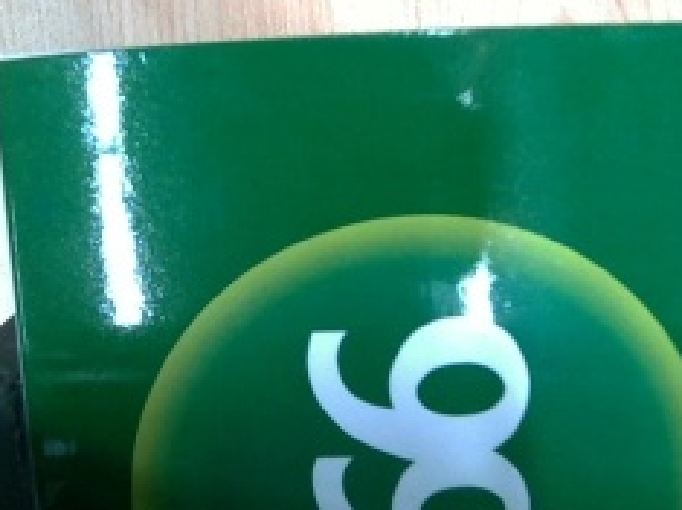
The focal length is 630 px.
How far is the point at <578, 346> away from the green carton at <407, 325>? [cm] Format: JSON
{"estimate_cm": 1.7}
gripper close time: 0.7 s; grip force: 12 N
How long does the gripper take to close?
The gripper takes 0.7 s to close.
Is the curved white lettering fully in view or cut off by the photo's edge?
Cut off at the bottom edge
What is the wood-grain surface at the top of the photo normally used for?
It looks like a tabletop or floor, which is normally used for putting things on or walking on.
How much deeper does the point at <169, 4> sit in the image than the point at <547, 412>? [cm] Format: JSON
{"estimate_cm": 6.4}
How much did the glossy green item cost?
Can't tell from the photo
